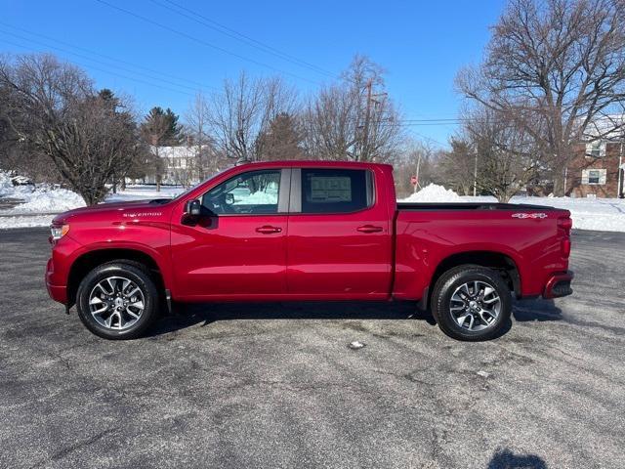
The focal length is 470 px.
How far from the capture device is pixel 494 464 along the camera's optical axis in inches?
110

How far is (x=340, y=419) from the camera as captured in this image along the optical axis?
3279 mm

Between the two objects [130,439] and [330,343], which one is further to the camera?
[330,343]

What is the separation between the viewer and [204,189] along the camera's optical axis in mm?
4762

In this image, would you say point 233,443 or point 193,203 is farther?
point 193,203

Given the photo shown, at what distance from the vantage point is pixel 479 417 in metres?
3.33

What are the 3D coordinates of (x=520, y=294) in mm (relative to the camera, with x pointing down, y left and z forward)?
(630, -2189, 4883)

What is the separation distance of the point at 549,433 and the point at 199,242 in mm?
3361

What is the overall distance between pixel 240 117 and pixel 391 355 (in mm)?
20764

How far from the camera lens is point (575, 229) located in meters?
18.0

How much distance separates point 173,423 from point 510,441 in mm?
2265

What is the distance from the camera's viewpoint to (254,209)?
4777 mm

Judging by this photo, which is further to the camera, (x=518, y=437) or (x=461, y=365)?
(x=461, y=365)

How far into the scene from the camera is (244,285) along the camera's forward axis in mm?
4750

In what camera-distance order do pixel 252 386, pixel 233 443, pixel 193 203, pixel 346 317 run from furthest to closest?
pixel 346 317
pixel 193 203
pixel 252 386
pixel 233 443

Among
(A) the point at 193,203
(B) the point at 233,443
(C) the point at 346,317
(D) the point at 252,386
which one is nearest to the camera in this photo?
(B) the point at 233,443

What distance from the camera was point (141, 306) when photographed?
4.77 m

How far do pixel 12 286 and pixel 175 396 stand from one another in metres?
5.06

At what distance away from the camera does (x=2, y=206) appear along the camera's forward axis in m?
26.8

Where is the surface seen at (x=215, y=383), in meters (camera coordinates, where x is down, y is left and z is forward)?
(1.23, 0.80, 3.84)

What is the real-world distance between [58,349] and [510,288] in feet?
15.7

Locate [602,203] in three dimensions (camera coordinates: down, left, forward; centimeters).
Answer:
(-206, -1934, 3108)

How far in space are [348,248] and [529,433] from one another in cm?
227
